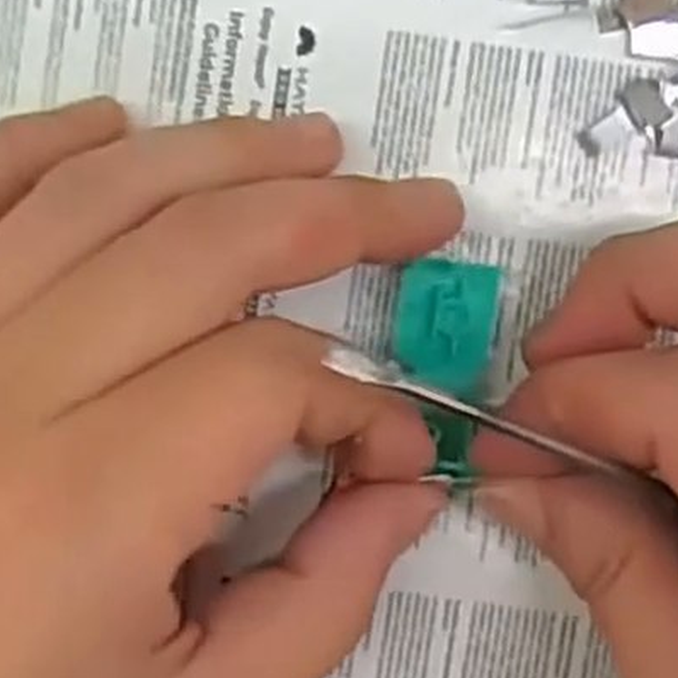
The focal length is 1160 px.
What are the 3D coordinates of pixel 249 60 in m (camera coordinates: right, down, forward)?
(-0.017, -0.052, 0.215)

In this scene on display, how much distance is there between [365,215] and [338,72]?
0.122 ft

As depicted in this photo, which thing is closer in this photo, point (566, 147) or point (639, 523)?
point (639, 523)

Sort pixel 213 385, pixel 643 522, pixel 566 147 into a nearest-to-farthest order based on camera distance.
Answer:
pixel 213 385 → pixel 643 522 → pixel 566 147

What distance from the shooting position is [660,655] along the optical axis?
0.20 meters

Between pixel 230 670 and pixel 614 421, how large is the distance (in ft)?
0.24

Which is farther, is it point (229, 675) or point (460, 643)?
point (460, 643)

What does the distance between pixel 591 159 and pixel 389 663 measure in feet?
0.34

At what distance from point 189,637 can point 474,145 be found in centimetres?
10.4

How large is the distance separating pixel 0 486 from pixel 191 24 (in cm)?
10.2

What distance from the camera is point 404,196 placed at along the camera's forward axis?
19.9cm

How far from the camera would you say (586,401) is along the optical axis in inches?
7.42

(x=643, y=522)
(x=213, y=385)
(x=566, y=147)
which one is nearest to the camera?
(x=213, y=385)

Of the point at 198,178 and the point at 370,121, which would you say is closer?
the point at 198,178

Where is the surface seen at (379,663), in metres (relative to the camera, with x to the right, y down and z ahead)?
(0.008, 0.063, 0.226)

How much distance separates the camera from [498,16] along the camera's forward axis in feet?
0.71

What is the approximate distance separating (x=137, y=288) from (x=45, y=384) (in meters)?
0.02

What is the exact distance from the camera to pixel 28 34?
8.29 inches

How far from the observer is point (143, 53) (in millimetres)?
213

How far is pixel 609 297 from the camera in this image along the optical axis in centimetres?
20.1

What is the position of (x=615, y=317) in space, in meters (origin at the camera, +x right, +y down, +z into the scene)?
(0.047, -0.004, 0.201)

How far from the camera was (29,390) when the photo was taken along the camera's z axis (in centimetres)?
15.7

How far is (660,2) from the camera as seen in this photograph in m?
0.22
